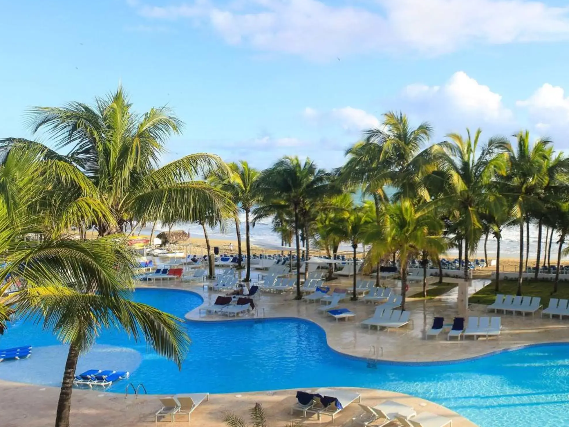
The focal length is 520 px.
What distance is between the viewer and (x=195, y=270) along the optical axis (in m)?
32.0

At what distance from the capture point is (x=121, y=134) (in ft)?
30.5

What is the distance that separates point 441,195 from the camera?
2373 centimetres

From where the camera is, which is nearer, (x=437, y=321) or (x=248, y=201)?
(x=437, y=321)

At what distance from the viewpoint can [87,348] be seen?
7.79 m

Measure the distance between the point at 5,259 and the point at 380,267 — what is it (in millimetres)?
25001

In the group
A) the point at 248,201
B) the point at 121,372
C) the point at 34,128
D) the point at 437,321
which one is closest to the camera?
the point at 34,128

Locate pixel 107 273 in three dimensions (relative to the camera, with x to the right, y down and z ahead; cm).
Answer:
(-222, 75, 677)

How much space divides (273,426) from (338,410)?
51.8 inches

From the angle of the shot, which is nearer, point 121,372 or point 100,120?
point 100,120

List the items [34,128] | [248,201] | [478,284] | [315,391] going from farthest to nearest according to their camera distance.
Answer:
[248,201], [478,284], [315,391], [34,128]

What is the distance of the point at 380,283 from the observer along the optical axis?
27435 mm

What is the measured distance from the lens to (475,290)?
2408cm

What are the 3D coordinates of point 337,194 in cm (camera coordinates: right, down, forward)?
(262, -96, 2562)

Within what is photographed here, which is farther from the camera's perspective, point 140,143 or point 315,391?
point 315,391

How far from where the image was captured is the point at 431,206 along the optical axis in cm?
2050

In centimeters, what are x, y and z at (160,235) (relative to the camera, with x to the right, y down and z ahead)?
(-1242, 217, 5380)

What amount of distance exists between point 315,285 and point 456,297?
6976 mm

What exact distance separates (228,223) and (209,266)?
20.9 m

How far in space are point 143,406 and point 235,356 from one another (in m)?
4.98

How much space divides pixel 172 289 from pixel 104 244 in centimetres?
2176

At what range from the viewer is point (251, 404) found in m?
11.4

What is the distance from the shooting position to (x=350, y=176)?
2507 centimetres
